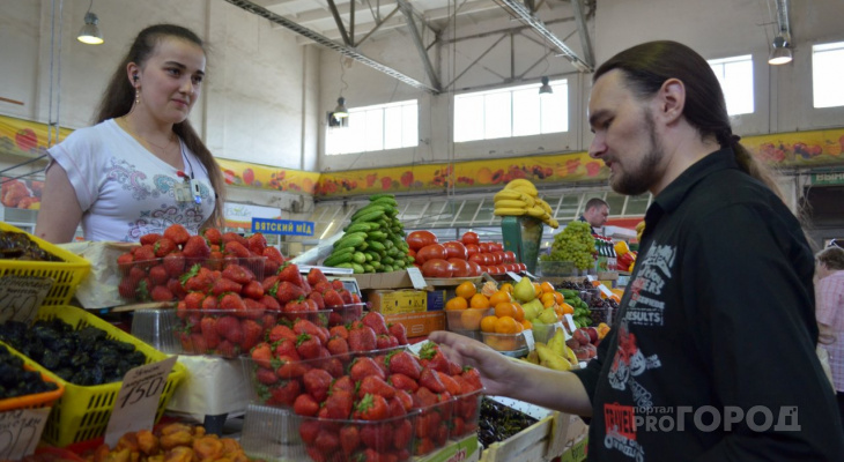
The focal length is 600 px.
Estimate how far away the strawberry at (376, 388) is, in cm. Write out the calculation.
Edge pixels: (358, 387), (395, 389)
Real span: about 8.7 cm
Apparent span = sqrt((395 - 358)^2 + (389 - 387)^2) = 37 px
Depth = focal length * real span / apparent span = 600 * 8.7 / 37 = 141.1 cm
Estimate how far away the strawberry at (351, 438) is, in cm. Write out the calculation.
Edge pixels: (350, 425), (350, 453)
Real span: about 6.2 cm
Apparent span = 453 - 425 = 28 px
Depth = focal length * real span / apparent span = 600 * 6.2 / 28 = 132.9 cm
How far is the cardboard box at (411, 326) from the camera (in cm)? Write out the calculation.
Edge pixels: (386, 321), (445, 316)
Real span: about 30.0 cm
Apparent span = sqrt((445 - 386)^2 + (321 - 316)^2) = 59 px
Depth = focal length * real span / apparent span = 600 * 30.0 / 59 = 305.1 cm
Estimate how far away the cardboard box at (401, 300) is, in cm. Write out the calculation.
Edge pixels: (367, 302), (427, 300)
Real span: about 28.7 cm
Apparent span = sqrt((427 - 367)^2 + (302 - 300)^2) = 60 px
Depth = focal length * real span / apparent span = 600 * 28.7 / 60 = 287.0 cm
